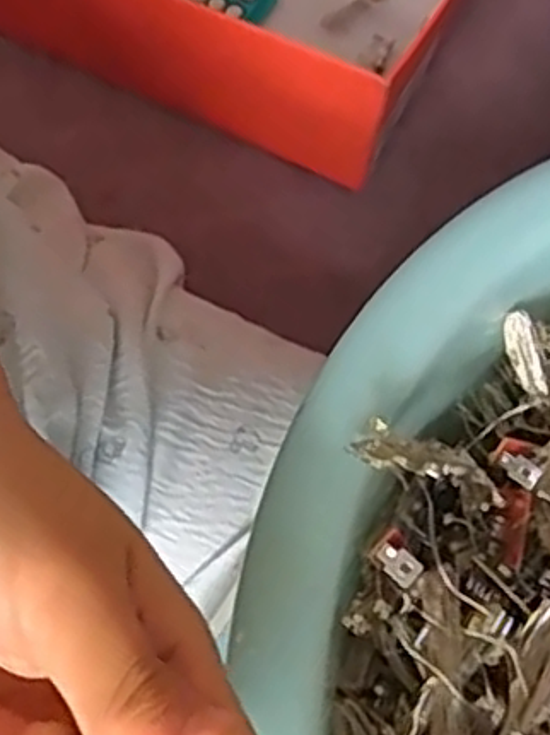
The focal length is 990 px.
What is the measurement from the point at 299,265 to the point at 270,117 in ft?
0.264

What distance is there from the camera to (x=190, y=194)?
1.732ft

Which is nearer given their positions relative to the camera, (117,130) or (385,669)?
(385,669)

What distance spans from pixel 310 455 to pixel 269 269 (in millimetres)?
277

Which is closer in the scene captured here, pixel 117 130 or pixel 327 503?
pixel 327 503

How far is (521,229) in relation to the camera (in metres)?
0.294

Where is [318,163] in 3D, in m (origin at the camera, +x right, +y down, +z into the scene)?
(0.023, -0.106, 0.509)

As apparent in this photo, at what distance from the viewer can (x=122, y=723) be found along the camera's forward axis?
0.177 m

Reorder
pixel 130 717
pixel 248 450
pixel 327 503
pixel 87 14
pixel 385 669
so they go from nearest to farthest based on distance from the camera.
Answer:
pixel 130 717, pixel 327 503, pixel 385 669, pixel 248 450, pixel 87 14

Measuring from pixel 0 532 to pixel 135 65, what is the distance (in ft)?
1.219

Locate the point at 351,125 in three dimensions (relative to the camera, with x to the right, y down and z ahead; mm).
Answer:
(36, -116, 468)

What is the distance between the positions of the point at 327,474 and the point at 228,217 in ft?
0.970

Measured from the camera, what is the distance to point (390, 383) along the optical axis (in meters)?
0.267

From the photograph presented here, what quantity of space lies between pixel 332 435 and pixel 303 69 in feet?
0.781

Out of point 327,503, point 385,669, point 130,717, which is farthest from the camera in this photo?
point 385,669

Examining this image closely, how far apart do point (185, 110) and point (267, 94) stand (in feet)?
0.216

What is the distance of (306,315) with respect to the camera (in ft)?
1.709

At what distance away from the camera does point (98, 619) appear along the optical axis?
0.185 meters

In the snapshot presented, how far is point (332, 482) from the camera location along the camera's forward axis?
0.255 meters

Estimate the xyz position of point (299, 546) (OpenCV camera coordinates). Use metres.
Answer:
(0.006, 0.044, 0.252)

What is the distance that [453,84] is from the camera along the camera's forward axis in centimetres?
56.8

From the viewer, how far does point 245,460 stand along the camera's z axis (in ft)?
1.293

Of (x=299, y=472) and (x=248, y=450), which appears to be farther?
(x=248, y=450)
